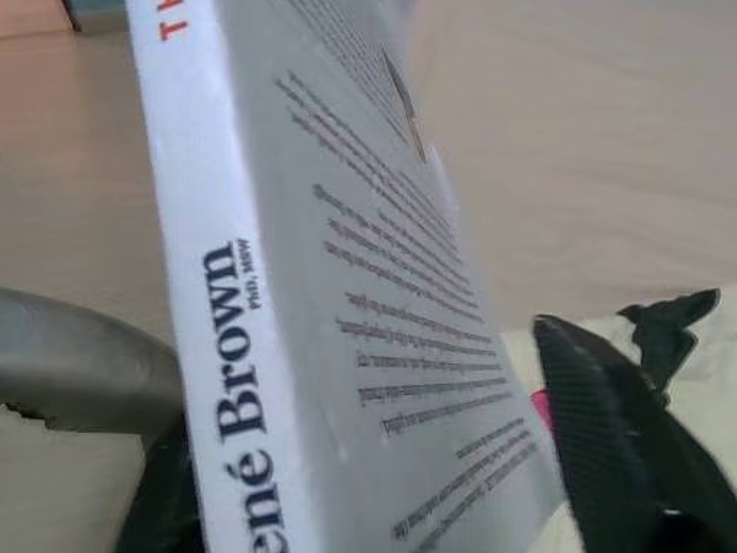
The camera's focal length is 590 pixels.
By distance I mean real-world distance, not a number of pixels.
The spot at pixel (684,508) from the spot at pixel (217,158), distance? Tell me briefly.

Somewhere around 6.7 cm.

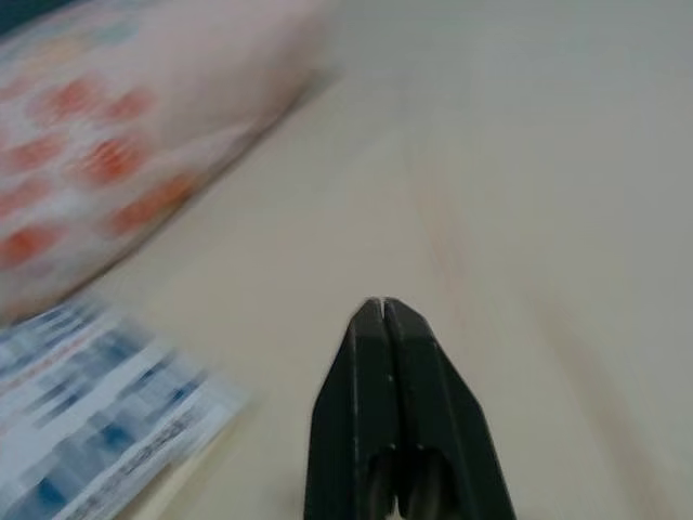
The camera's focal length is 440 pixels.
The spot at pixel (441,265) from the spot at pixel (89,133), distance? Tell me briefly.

Somewhere around 28.0 cm.

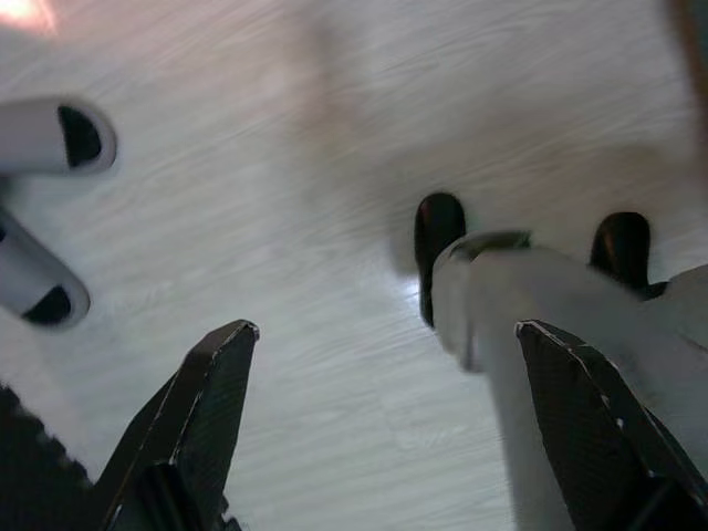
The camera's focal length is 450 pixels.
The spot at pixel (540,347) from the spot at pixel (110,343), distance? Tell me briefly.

Somewhere around 72.8 cm.

